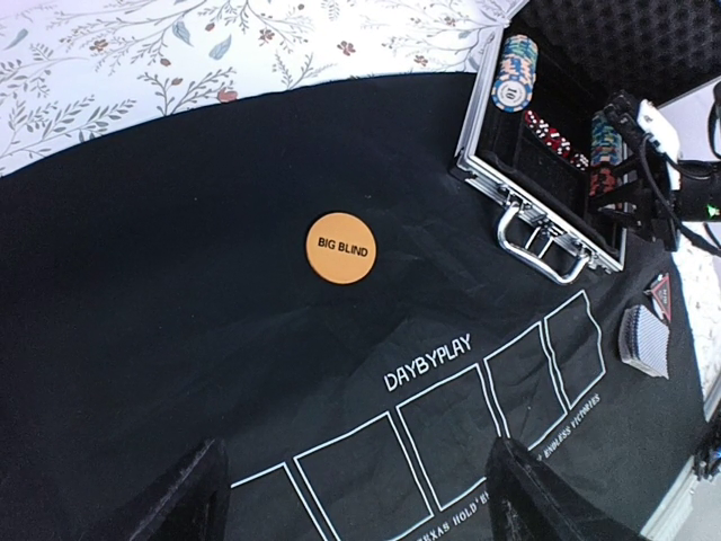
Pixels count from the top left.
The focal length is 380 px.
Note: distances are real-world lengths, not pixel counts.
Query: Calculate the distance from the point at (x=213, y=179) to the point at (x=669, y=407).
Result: ~57.4 centimeters
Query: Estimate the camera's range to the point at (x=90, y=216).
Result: ~20.7 centimeters
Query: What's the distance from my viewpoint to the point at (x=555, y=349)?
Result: ~30.4 centimeters
